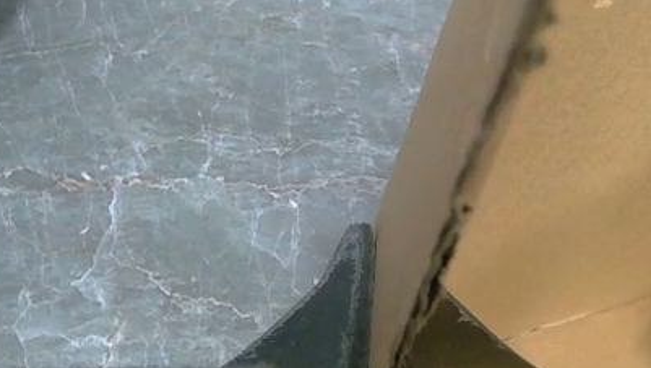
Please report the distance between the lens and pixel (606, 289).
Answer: From the viewpoint of this photo, pixel (606, 289) is 0.273m away.
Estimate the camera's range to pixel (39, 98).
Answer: The estimated depth of pixel (39, 98) from the camera is 0.288m.
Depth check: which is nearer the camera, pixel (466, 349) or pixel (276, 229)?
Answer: From the camera's viewpoint, the closer of pixel (466, 349) and pixel (276, 229) is pixel (466, 349).
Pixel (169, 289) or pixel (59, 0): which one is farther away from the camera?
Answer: Between pixel (169, 289) and pixel (59, 0), the object deeper in the scene is pixel (59, 0).
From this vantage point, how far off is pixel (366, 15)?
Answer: The distance between the lens and pixel (366, 15) is 0.333m.
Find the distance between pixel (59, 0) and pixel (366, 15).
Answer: The distance separating pixel (59, 0) and pixel (366, 15) is roughly 0.135m.
